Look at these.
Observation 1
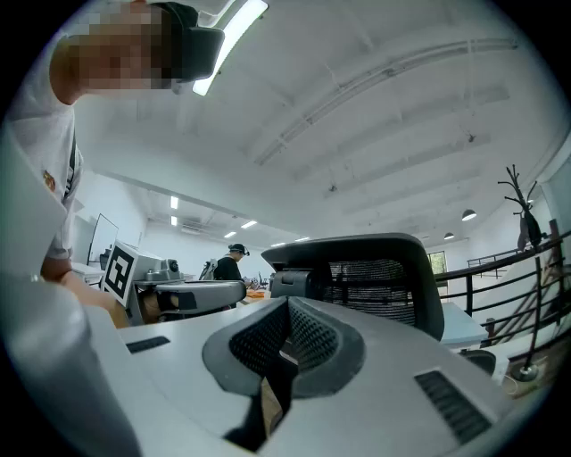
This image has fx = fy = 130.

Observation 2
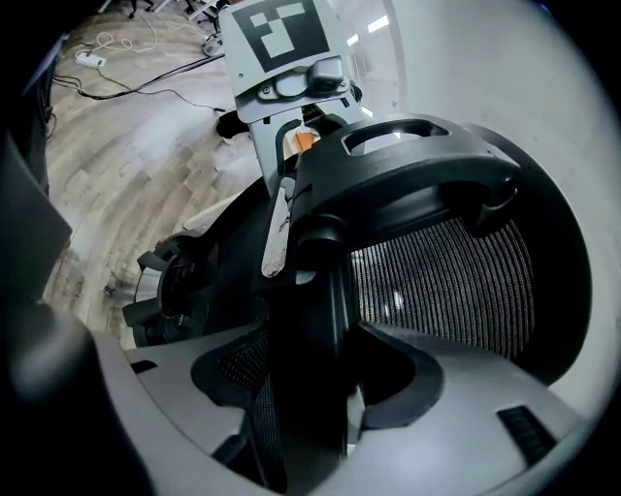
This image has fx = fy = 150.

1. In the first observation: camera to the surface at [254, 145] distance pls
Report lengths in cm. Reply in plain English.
The camera is separated from the surface at [254, 145] by 293 centimetres.
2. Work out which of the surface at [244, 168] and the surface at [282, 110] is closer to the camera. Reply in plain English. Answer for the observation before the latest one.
Of the surface at [244, 168] and the surface at [282, 110], the lower depth value goes to the surface at [282, 110].
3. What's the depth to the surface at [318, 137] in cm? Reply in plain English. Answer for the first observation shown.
The z-distance from the camera to the surface at [318, 137] is 285 centimetres.
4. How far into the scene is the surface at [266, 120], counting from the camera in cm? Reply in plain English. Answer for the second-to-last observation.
The surface at [266, 120] lies at roughly 237 centimetres from the camera.
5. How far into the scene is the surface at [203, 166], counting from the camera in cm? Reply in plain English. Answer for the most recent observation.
The surface at [203, 166] is at a depth of 125 centimetres.
